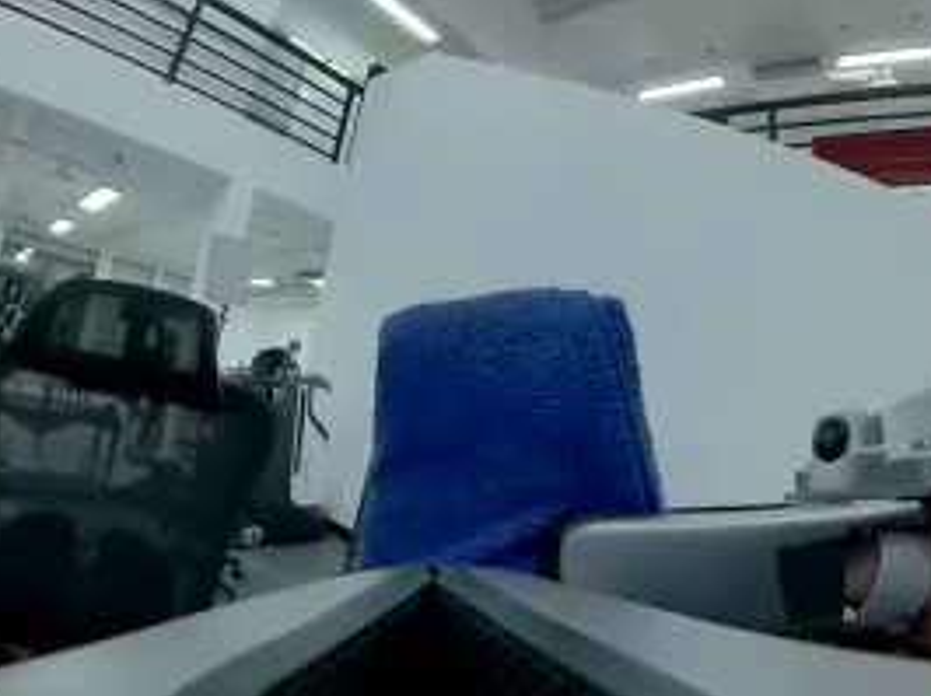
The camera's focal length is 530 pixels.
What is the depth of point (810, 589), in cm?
11.1
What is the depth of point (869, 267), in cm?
176.8
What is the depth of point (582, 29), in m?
6.380
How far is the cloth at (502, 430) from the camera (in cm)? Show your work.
Real span ≈ 8.4 cm
Edge pixels: (372, 430), (649, 430)
Apparent span = 649 - 372 = 277 px
Distance from the camera = focal length · real span / apparent span = 530 · 8.4 / 277 = 16.1 cm
